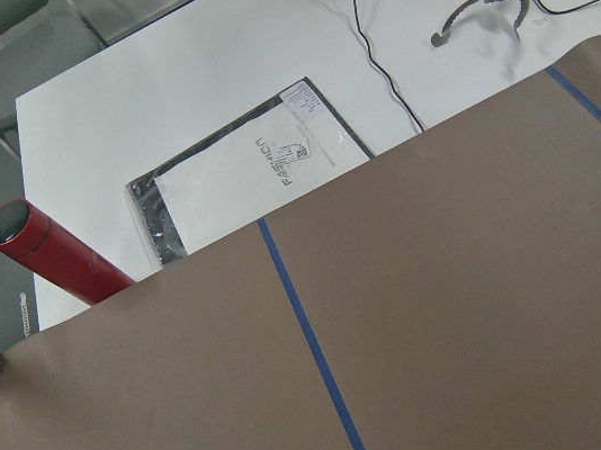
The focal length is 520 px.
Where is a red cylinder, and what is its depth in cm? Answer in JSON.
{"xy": [18, 230], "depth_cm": 57.0}
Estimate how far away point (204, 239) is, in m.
0.795
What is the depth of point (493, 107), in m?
0.633
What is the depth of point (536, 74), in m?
0.639
